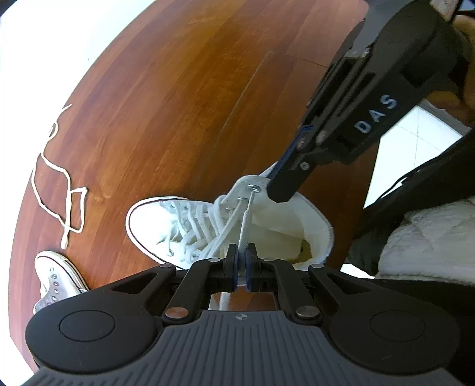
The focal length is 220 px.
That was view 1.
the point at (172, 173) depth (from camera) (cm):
31.1
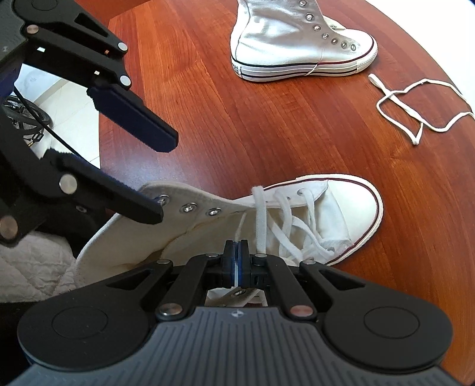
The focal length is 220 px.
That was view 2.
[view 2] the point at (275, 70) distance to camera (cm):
25.4
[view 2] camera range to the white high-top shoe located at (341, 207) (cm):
17.8
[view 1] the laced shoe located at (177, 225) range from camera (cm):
23.2
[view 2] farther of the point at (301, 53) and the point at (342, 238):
point at (301, 53)
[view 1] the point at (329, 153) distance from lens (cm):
9.8
